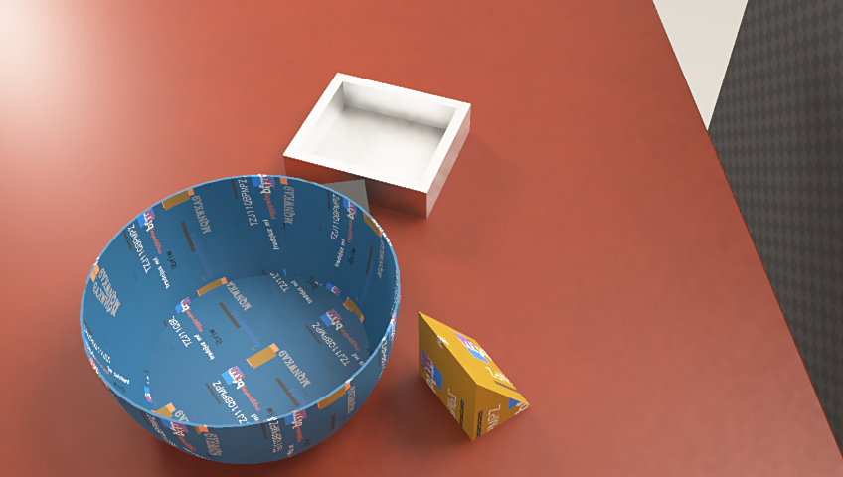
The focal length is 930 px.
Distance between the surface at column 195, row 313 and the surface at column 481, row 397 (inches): 7.7 in
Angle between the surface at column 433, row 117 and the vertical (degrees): 0°
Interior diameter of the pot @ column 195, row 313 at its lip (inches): 6.5 in
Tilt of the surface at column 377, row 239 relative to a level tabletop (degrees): 87°
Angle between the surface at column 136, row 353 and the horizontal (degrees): 66°
